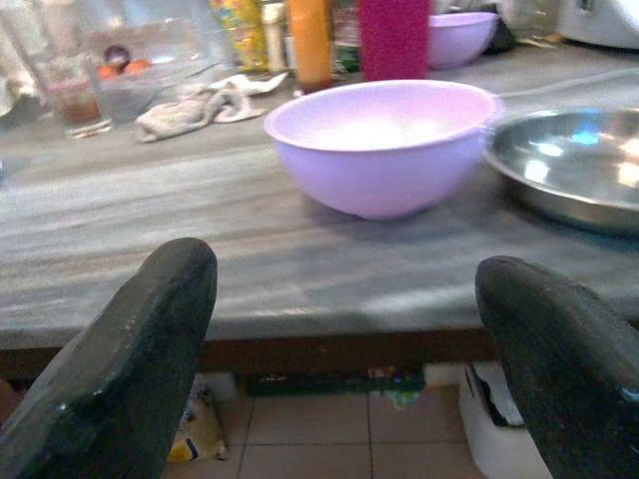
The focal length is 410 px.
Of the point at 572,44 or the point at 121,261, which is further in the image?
the point at 572,44

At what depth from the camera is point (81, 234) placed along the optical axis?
0.304m

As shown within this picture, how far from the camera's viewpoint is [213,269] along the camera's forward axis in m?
0.099

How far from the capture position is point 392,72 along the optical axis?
0.503 meters

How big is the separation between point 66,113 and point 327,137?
40.6cm

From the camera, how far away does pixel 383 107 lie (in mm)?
314

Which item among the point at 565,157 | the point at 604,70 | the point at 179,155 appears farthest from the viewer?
the point at 604,70

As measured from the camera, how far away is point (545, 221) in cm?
24.5

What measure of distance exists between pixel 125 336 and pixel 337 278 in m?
0.169

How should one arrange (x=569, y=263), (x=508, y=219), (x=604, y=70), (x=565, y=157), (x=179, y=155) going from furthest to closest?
(x=604, y=70) > (x=179, y=155) > (x=565, y=157) > (x=508, y=219) > (x=569, y=263)

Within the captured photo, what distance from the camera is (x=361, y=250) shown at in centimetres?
24.4

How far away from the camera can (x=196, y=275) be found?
8.5 centimetres

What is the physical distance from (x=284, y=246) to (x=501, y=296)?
0.590 feet

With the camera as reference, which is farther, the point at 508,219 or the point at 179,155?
the point at 179,155

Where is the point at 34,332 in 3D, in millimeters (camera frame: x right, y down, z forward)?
(-164, 54, 225)

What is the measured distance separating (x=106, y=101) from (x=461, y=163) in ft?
1.690

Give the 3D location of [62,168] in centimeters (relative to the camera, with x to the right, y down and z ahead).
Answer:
(-28.4, -7.5, 43.3)

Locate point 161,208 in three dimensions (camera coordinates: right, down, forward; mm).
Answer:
(-132, -24, 324)

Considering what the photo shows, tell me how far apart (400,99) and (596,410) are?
282 millimetres

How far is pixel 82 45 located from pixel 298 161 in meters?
0.441

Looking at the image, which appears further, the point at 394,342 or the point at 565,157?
the point at 565,157

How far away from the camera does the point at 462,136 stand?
211mm

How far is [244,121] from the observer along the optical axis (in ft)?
1.624
